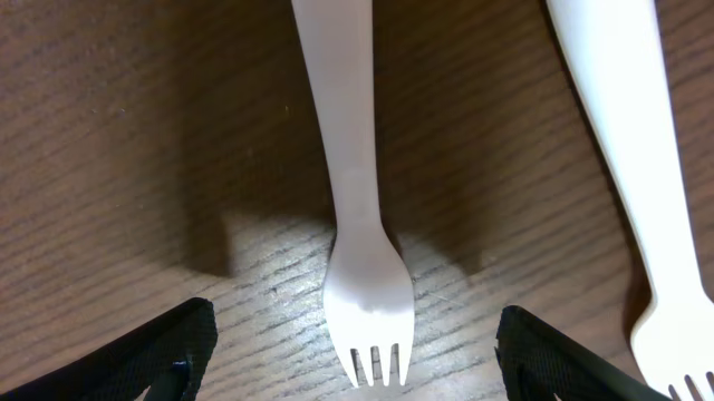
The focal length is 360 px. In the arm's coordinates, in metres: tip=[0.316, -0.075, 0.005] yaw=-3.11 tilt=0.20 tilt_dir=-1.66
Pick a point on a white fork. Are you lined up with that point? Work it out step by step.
White fork: at (368, 291)
Spot straight below the gripper: (352, 300)
Offset right in the picture ≈ 0.005 m
Offset up in the picture ≈ 0.003 m
Picture right, in the arm's axes = (cos(yaw), sin(yaw)) = (cos(-3.11), sin(-3.11)) = (-1.000, -0.032)
Picture up, in the arm's axes = (-sin(yaw), cos(yaw)) = (0.032, -1.000)
Move = offset right · picture right + offset up · picture up = 0.005 · (-1.000, -0.032) + 0.003 · (0.032, -1.000) = (-0.005, -0.003) m
Target = tip + move = (0.316, -0.075) + (-0.005, -0.003) = (0.311, -0.078) m
Length of the move = √((-0.005)² + (-0.003)²) = 0.006 m
Lined up (within 0.02 m)? 0.006 < 0.02, so yes
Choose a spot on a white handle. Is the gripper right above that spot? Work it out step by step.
White handle: at (606, 28)
Spot straight below the gripper: (352, 300)
Offset right in the picture ≈ 0.062 m
Offset up in the picture ≈ 0.077 m
Picture right, in the arm's axes = (cos(yaw), sin(yaw)) = (cos(-3.11), sin(-3.11)) = (-1.000, -0.032)
Picture up, in the arm's axes = (-sin(yaw), cos(yaw)) = (0.032, -1.000)
Move = offset right · picture right + offset up · picture up = 0.062 · (-1.000, -0.032) + 0.077 · (0.032, -1.000) = (-0.060, -0.079) m
Target = tip + move = (0.316, -0.075) + (-0.060, -0.079) = (0.256, -0.154) m
Length of the move = √((-0.060)² + (-0.079)²) = 0.099 m
Lined up (within 0.02 m)? 0.099 ≥ 0.02, so no
